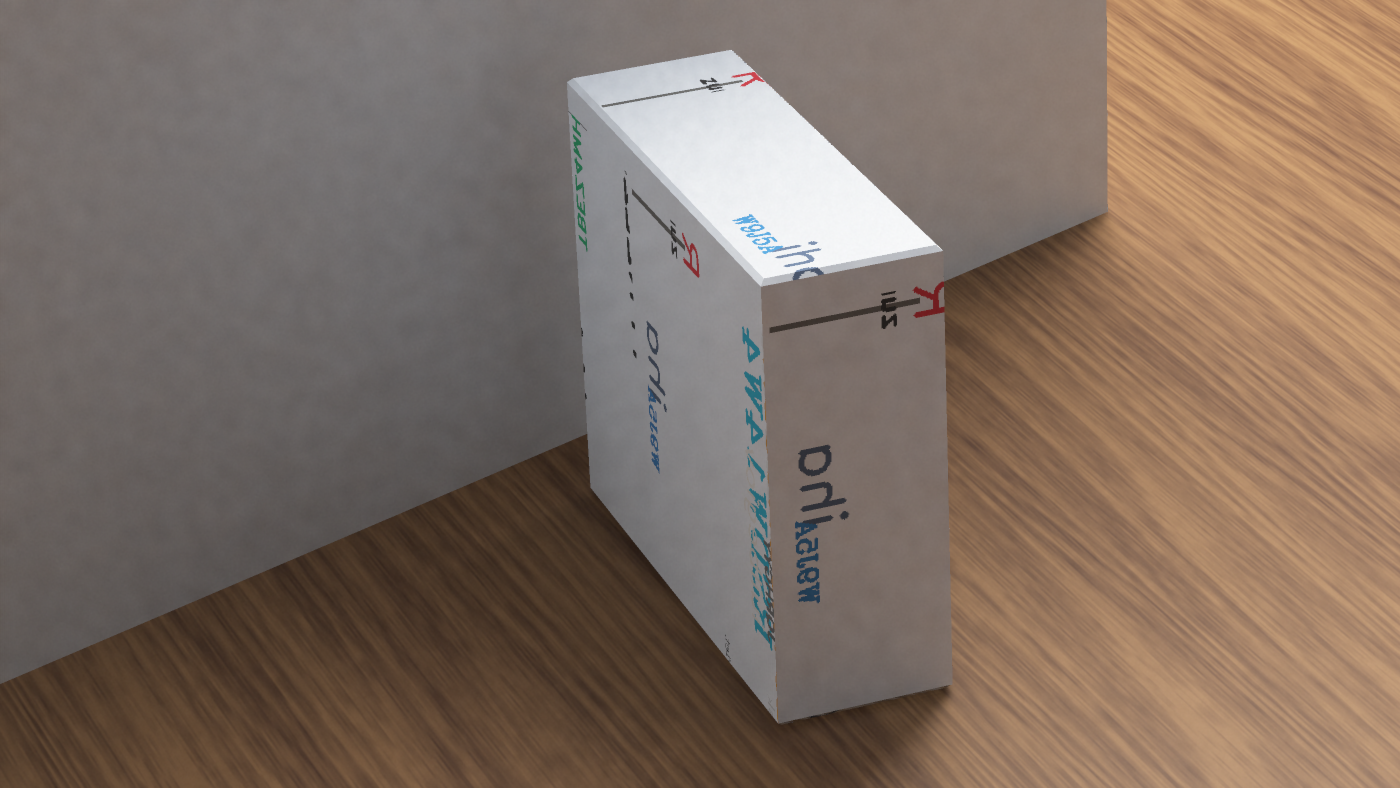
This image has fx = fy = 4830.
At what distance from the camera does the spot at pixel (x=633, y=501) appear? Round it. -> 30 inches
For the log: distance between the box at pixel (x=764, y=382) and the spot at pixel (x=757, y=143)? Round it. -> 2 inches
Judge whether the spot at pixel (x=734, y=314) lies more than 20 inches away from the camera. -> yes
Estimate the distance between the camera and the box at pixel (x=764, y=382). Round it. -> 27 inches
